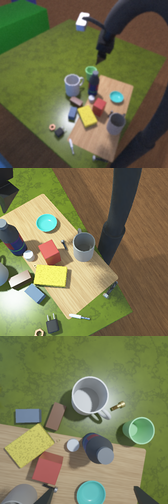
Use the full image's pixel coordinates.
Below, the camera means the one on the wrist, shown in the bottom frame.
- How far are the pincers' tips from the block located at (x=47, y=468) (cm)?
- That's about 23.8 cm.
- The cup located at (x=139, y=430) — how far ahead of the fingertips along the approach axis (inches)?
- Still 12.2 in.
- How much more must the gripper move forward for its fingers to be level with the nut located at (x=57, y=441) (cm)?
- 28.2 cm in the pointing direction.
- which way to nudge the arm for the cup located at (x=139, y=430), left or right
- Going by the photo, right.
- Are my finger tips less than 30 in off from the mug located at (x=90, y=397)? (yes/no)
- yes
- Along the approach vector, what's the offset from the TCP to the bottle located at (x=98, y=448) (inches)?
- Estimated 5.8 in.
